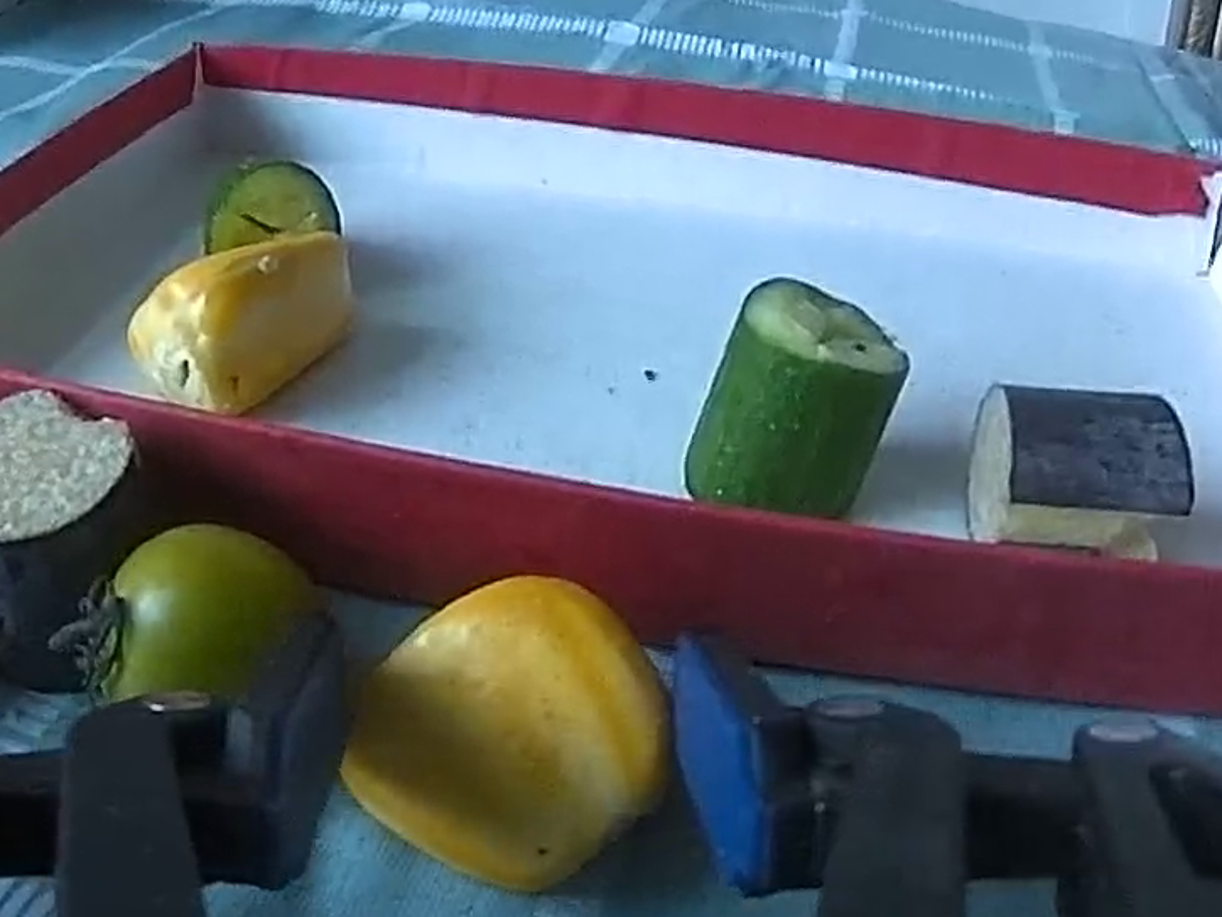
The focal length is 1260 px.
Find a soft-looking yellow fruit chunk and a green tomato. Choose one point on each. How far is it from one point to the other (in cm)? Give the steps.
Soft-looking yellow fruit chunk: at (512, 728), depth ≈ 16.0 cm
Green tomato: at (211, 598), depth ≈ 16.5 cm
Offset in the image plane ≈ 4.4 cm
Depth offset = 16.5 − 16.0 = 0.5 cm
Distance = √(offset in the image plane² + depth offset²) = √(4.4² + 0.5²) = 4.4 cm
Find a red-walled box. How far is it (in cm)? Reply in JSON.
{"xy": [557, 240], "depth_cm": 33.0}
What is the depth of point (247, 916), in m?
0.153
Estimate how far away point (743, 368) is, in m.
0.227
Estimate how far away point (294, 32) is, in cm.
50.0
